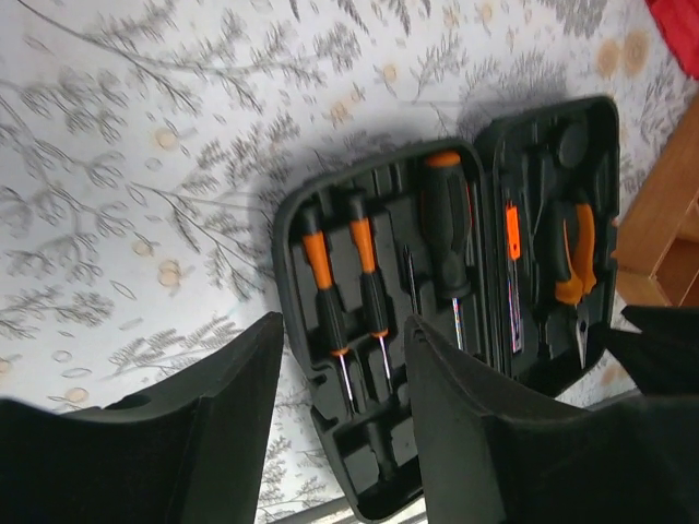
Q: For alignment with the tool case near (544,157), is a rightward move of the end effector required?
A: yes
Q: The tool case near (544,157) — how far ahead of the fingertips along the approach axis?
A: 7 inches
